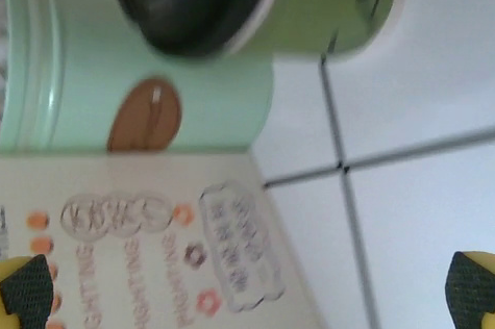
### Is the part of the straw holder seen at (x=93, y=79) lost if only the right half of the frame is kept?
yes

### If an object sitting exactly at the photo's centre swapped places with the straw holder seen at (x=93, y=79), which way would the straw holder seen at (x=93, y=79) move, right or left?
right

